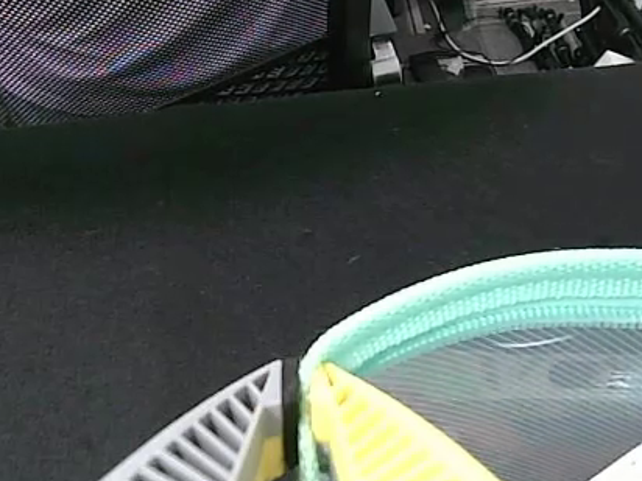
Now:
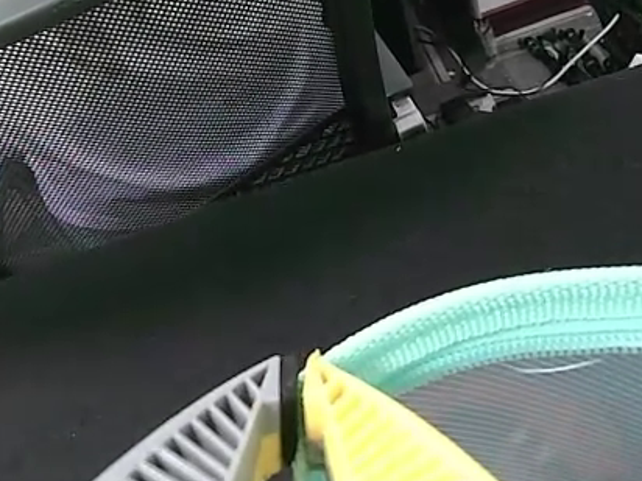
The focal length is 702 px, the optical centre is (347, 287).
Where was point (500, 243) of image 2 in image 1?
[461, 208]
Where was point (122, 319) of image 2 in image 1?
[62, 206]
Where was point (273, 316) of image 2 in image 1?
[224, 234]
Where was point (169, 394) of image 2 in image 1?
[102, 291]
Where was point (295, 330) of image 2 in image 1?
[244, 253]
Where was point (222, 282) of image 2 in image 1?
[175, 189]
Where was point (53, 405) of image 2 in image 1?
out of view
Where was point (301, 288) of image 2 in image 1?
[257, 212]
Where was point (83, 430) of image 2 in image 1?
[4, 310]
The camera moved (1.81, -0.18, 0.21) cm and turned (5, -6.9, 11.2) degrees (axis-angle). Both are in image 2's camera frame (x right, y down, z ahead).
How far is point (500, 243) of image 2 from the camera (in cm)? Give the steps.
Match in image 1: (461, 208)
Lens distortion: small
Without the rotation = (461, 208) rotated by (-5, 6.9, -11.2) degrees = (536, 239)
Shift in x = 536 − 500 = 36 px
Pixels from centre = 536 − 347 = 189 px
Depth = (focal length × move right − pixels from centre × move ahead) / shift = (702 × 1.81 − 189 × 0.21) / 36 = (1270.62 − 39.69) / 36 = 1230.93 / 36 = 34.2 cm
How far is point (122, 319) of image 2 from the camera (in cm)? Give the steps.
Match in image 1: (62, 206)
Lens distortion: small
Without the rotation = (62, 206) rotated by (-5, 6.9, -11.2) degrees = (153, 316)
Shift in x = 153 − 122 = 31 px
Pixels from centre = 153 − 347 = -194 px
Depth = (focal length × move right − pixels from centre × move ahead) / shift = (702 × 1.81 − (-194) × 0.21) / 31 = (1270.62 − (-40.74)) / 31 = 1311.36 / 31 = 42.3 cm
